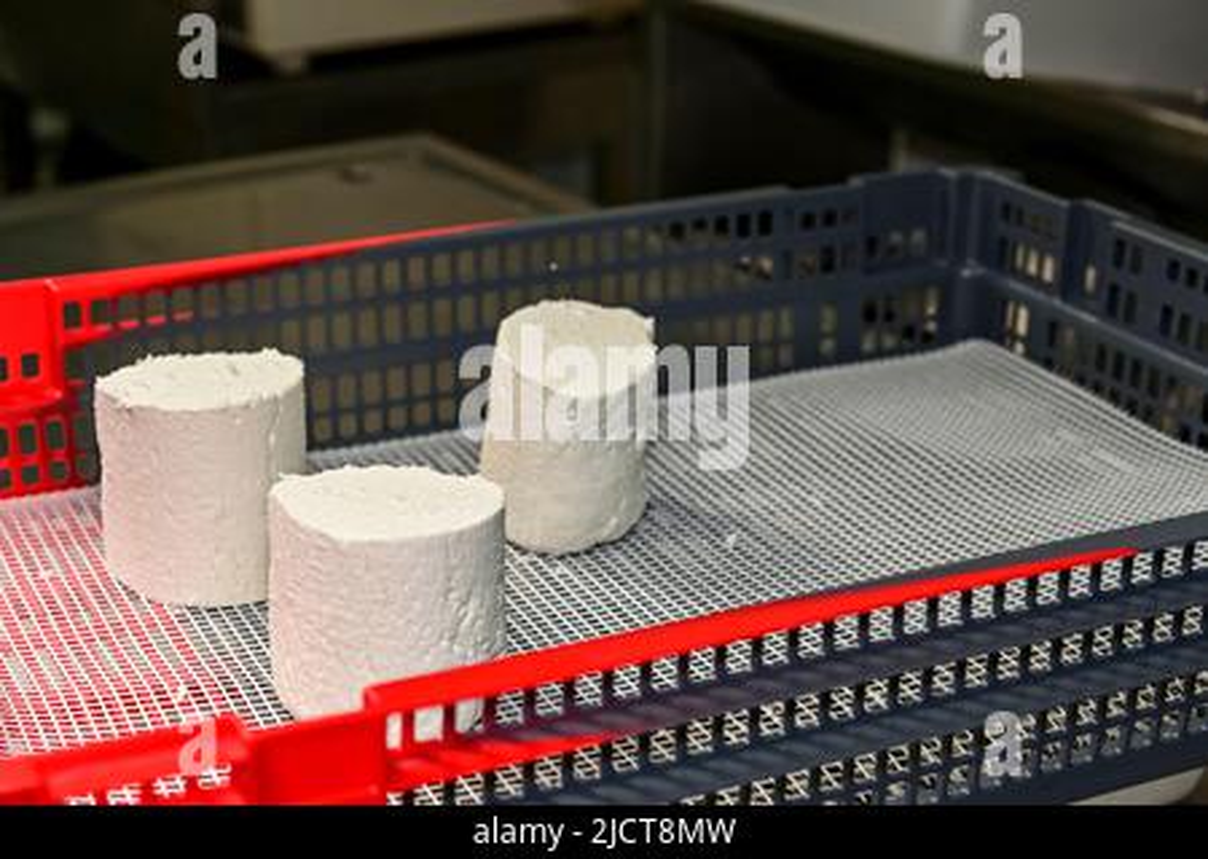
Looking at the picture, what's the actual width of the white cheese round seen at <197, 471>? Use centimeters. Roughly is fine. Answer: Something like 8 centimeters.
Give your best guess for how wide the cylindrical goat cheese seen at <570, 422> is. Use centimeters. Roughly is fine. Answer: The cylindrical goat cheese seen at <570, 422>: about 6 centimeters.
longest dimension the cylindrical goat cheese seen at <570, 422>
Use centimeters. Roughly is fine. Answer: Maybe 10 centimeters.
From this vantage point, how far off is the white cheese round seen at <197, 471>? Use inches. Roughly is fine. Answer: The camera is 42 inches from the white cheese round seen at <197, 471>.
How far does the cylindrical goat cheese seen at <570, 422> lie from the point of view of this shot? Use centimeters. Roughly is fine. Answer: Looks like 110 centimeters.
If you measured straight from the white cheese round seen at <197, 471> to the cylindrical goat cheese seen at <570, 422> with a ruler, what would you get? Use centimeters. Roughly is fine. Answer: Close to 15 centimeters.
